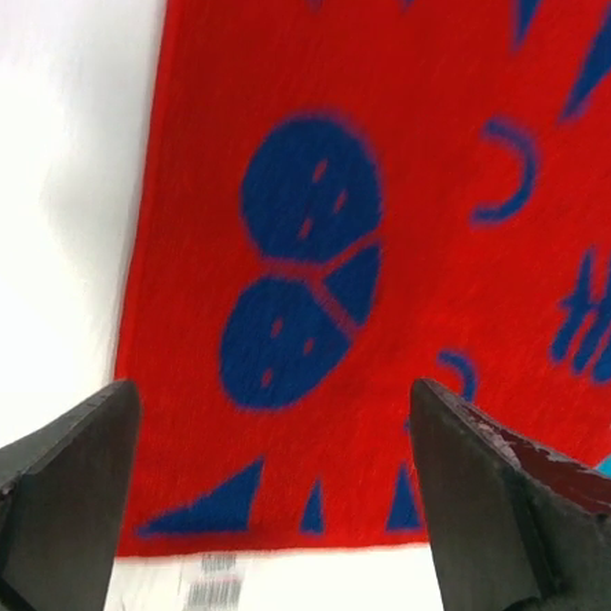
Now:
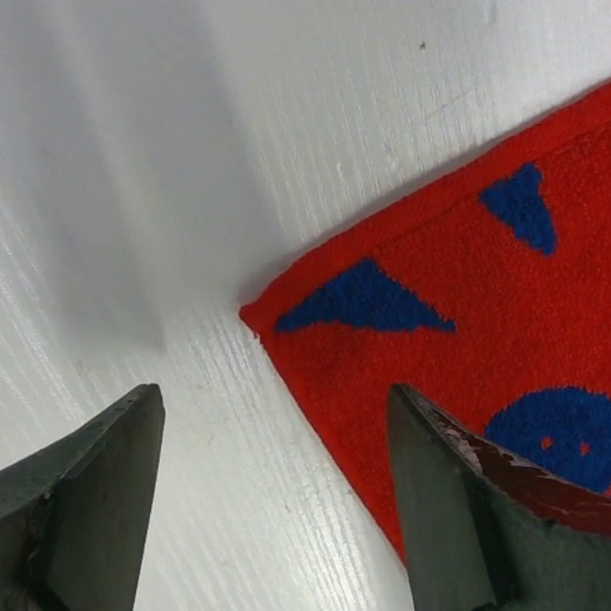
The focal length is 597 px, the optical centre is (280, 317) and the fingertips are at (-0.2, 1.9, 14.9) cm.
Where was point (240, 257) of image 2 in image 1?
out of view
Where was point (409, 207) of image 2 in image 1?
out of view
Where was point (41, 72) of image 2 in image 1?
out of view
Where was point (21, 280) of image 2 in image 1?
out of view
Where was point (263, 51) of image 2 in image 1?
out of view
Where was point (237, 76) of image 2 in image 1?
out of view
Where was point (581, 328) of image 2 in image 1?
[392, 87]
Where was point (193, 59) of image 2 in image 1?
out of view
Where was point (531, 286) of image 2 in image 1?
[384, 20]
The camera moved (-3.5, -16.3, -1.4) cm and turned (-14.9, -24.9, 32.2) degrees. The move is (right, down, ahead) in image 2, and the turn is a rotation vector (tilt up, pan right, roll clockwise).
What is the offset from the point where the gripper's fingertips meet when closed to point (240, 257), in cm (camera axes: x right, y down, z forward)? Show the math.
Same point in image 1: out of view, so can't triangulate
Estimated depth: about 15.4 cm
Right of the camera = (x - centre x) * depth / focal length = (240 - 280) * 15.4 / 597 = -1.0 cm
Down from the camera = (y - centre y) * depth / focal length = (257 - 317) * 15.4 / 597 = -1.5 cm
From the fingertips = (right, down, depth) - fingertips = (-1.0, -1.5, 15.4) - (-0.2, 1.9, 14.9) = (-0.8, -3.4, 0.5) cm
Between the fingers? no
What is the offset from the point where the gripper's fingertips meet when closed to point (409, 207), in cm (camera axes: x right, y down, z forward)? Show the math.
Same point in image 1: out of view, so can't triangulate
Estimated depth: about 15.1 cm
Right of the camera = (x - centre x) * depth / focal length = (409 - 280) * 15.1 / 597 = 3.3 cm
Down from the camera = (y - centre y) * depth / focal length = (207 - 317) * 15.1 / 597 = -2.8 cm
From the fingertips = (right, down, depth) - fingertips = (3.3, -2.8, 15.1) - (-0.2, 1.9, 14.9) = (3.5, -4.7, 0.2) cm
Between the fingers? no
